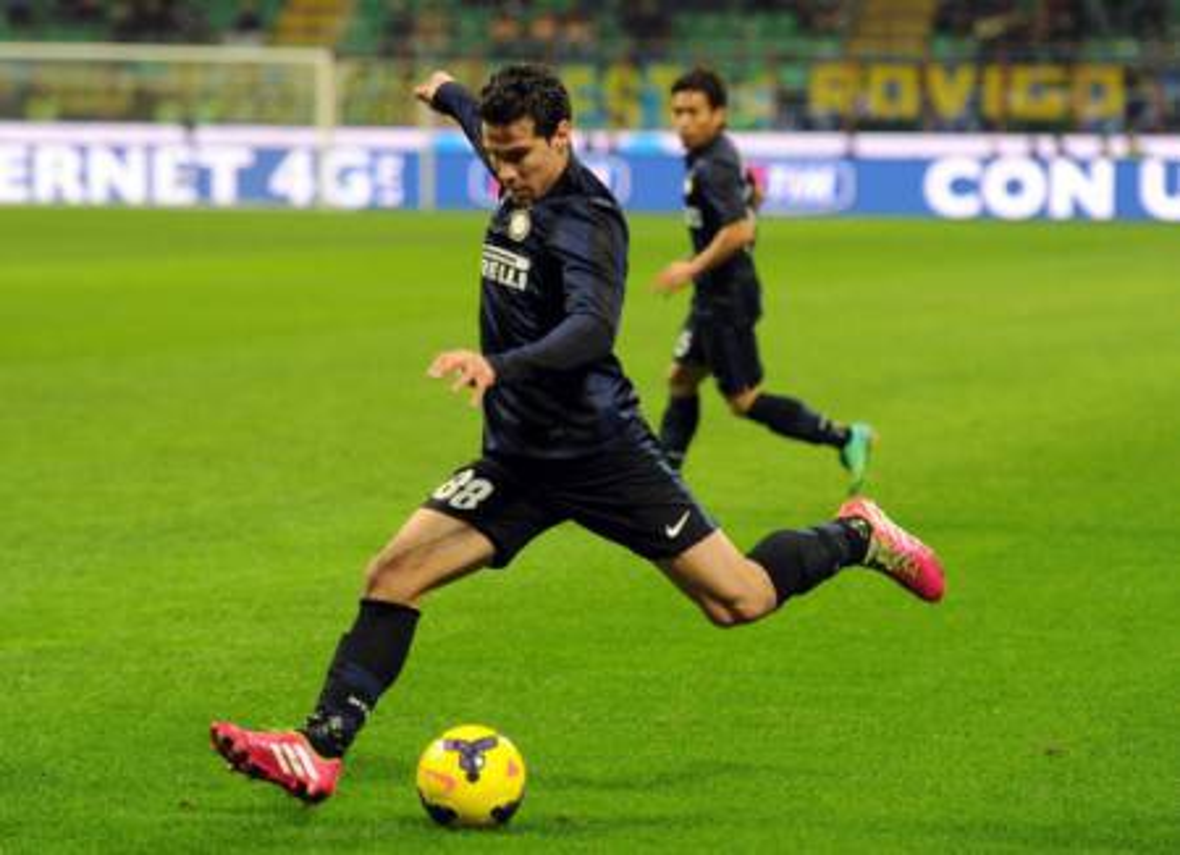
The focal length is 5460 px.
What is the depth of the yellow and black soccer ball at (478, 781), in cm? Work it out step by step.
Endpoints: (415, 775), (527, 775)
True size ≈ 29.0 cm
Size in the image = 527 - 415 = 112 px
Depth = focal length · true size / size in the image = 5460 · 29.0 / 112 = 1413.8 cm
